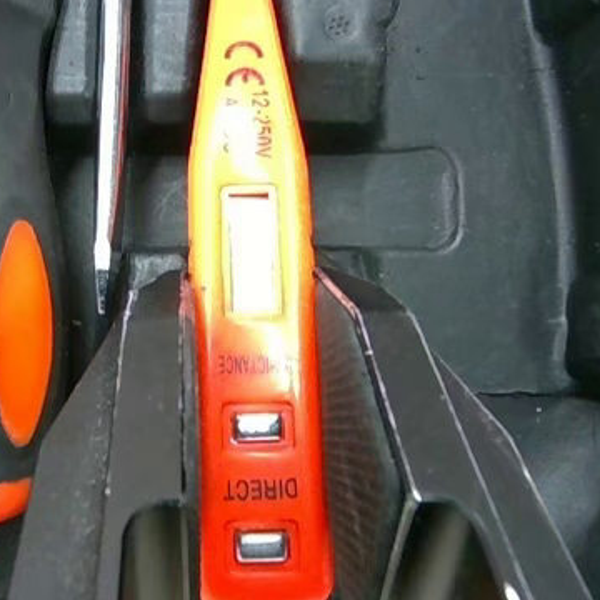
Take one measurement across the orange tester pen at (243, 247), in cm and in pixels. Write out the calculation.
Actual span: about 1.7 cm
Edges: (189, 249), (313, 245)
Span in pixels = sqrt((313 - 189)^2 + (249 - 245)^2) = 124 px
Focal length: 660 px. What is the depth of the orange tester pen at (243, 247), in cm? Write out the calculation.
Distance = focal length * actual span / span in pixels = 660 * 1.7 / 124 = 9.0 cm
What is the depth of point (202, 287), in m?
0.09
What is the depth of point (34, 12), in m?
0.11
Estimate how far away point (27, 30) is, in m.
0.11
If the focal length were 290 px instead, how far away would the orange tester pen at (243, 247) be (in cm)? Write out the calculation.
Distance = focal length * actual span / span in pixels = 290 * 1.7 / 124 = 4.0 cm
